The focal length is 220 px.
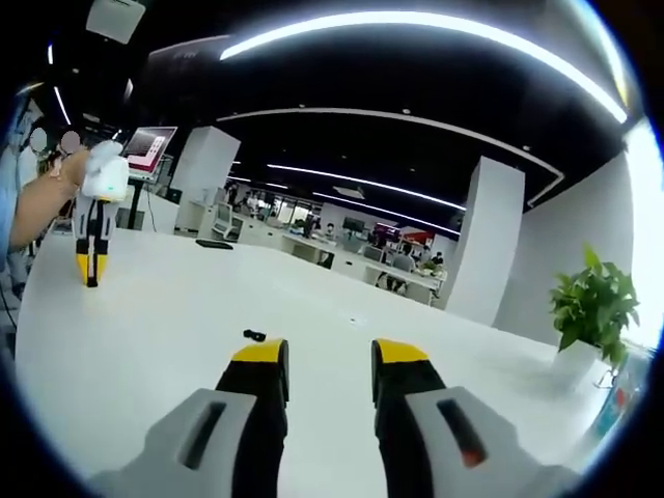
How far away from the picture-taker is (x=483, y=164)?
211.8cm

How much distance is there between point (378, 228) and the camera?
4179 mm

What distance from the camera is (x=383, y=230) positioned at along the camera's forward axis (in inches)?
163.52

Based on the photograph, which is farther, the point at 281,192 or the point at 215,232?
the point at 281,192

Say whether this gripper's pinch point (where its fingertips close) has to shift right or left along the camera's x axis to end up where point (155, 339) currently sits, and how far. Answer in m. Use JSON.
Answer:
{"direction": "left", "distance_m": 0.210}

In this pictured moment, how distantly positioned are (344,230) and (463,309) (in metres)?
2.667

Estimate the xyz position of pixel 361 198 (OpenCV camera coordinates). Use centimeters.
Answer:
(58.2, -96.0, 416.9)

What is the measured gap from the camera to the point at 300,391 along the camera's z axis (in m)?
0.197

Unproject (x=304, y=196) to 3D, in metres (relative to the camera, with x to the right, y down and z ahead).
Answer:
(-0.545, -1.025, 4.267)

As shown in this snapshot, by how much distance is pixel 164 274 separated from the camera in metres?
0.339

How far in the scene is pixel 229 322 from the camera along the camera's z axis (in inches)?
11.41

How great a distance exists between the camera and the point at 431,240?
3.961 metres

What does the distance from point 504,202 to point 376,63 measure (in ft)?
7.023

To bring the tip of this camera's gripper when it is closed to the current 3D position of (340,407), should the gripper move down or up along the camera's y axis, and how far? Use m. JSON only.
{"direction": "down", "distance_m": 0.115}

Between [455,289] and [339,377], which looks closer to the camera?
[339,377]

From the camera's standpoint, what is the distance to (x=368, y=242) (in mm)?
4208

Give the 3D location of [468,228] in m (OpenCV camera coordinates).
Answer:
(1.654, -0.230, 2.267)

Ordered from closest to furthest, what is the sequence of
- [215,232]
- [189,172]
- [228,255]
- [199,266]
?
[199,266]
[228,255]
[215,232]
[189,172]

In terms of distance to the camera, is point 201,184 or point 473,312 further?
point 201,184

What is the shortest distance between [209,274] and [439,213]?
4.283 m

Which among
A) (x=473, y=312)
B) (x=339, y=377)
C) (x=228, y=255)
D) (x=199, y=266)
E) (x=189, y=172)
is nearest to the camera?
(x=339, y=377)

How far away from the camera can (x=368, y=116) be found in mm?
2601

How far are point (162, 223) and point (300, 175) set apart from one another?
301.8 centimetres

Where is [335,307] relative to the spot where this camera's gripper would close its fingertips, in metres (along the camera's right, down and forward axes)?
(-0.002, 0.094, 0.403)

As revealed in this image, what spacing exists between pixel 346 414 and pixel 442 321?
654 mm

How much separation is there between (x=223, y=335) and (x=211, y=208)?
3.772m

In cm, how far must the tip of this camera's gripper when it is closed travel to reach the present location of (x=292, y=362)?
16.4
